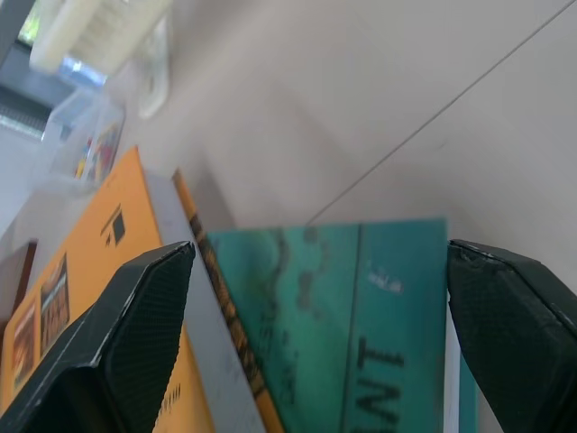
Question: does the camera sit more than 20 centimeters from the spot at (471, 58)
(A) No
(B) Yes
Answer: A

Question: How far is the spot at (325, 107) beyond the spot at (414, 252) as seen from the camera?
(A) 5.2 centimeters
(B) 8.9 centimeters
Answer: B

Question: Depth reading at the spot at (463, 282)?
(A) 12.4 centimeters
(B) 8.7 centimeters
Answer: B

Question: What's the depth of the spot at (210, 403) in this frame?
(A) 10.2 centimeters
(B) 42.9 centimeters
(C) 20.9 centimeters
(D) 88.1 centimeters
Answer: A

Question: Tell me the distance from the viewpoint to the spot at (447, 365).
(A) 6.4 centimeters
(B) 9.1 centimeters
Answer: B

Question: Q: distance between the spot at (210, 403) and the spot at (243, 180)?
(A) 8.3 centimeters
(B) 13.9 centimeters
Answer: B

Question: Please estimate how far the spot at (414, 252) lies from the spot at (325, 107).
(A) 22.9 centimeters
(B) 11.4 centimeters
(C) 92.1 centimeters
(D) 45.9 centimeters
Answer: B

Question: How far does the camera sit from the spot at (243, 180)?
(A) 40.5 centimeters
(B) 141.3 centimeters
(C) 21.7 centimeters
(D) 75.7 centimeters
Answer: C

